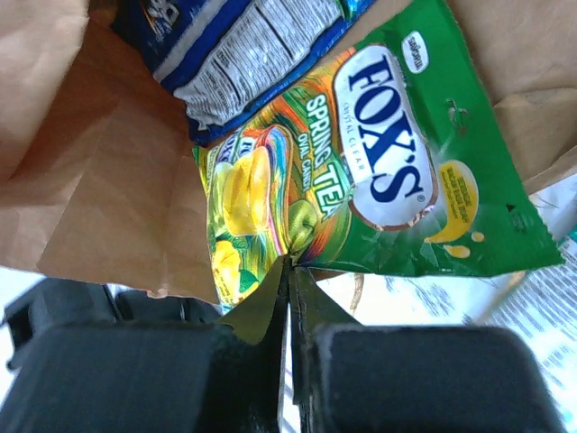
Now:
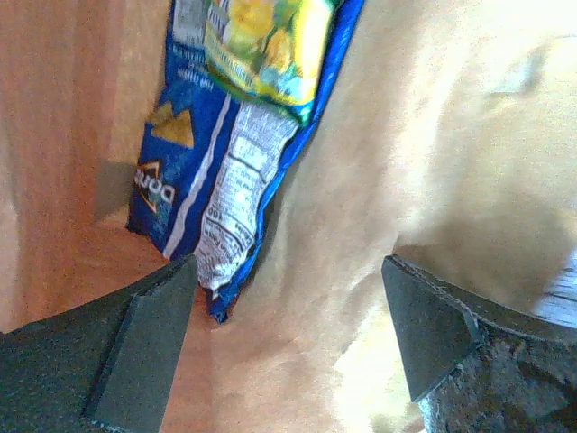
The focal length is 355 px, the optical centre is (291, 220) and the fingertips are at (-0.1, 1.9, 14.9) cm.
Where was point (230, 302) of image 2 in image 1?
[215, 139]
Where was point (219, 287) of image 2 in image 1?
[211, 124]
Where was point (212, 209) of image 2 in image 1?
[222, 54]
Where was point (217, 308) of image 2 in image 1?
[202, 137]
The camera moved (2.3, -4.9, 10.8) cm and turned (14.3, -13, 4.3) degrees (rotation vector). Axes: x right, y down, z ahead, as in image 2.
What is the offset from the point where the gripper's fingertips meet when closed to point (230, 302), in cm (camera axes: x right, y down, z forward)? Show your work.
In image 1: (215, 139)
Lens distortion: small
Without the rotation = (215, 139) rotated by (-14.3, 13, -4.3) degrees = (295, 233)
Shift in y = 233 - 302 = -69 px
Pixels from centre = 233 - 220 = 13 px
Depth = (focal length × move down - pixels from centre × move ahead) / shift = (355 × (-4.9) - 13 × 10.8) / (-69) = (-1739.5 - 140.4) / (-69) = -1879.9 / (-69) = 27.2 cm
Right of the camera = (x - centre x) × depth / focal length = (230 - 291) × 27.2 / 355 = -4.7 cm
Down from the camera = (y - centre y) × depth / focal length = (302 - 220) × 27.2 / 355 = 6.3 cm
From the fingertips = (right, down, depth) - fingertips = (-4.7, 6.3, 27.2) - (-0.1, 1.9, 14.9) = (-4.6, 4.4, 12.3) cm
Is that point where the fingertips would close? no
